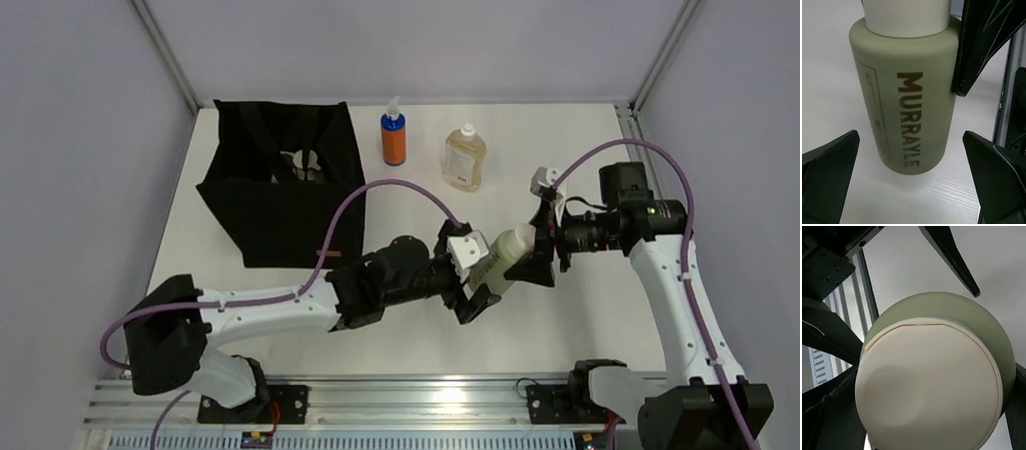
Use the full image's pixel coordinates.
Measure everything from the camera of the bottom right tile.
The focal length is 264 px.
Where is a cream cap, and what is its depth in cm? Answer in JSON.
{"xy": [929, 391], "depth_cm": 8.6}
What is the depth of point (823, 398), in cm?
8.8
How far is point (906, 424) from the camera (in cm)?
8.8
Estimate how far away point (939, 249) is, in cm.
17.0
